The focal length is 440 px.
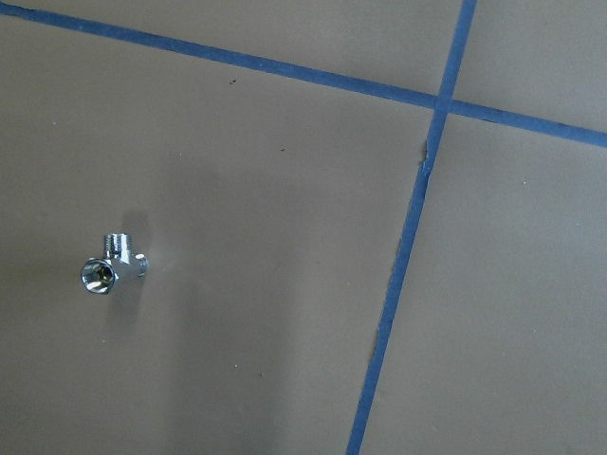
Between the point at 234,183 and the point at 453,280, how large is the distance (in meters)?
0.185

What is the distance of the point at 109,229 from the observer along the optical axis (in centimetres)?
35.3

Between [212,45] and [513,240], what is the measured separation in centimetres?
27.4

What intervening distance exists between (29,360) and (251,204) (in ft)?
0.748

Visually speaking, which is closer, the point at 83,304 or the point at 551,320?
the point at 551,320

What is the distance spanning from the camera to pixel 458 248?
334 millimetres

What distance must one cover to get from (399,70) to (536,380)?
0.259m

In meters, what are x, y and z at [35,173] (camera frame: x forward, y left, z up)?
(0.354, 0.218, 0.042)

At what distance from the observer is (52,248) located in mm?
357

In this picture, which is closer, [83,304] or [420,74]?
[420,74]

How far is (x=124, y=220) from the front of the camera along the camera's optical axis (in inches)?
13.83

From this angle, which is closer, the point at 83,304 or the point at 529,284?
the point at 529,284

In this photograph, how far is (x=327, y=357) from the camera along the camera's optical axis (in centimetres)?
34.6

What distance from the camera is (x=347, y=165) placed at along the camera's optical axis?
0.337 meters

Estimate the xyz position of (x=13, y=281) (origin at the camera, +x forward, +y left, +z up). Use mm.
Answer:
(361, 240, -45)

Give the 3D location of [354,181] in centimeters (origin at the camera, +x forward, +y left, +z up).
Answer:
(33.7, -3.8, 3.4)

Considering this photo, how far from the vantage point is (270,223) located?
1.126 ft

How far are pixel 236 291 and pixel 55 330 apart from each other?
0.509ft

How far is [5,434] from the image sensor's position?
1.208 ft

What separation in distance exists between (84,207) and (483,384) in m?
0.344

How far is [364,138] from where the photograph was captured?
13.18 inches
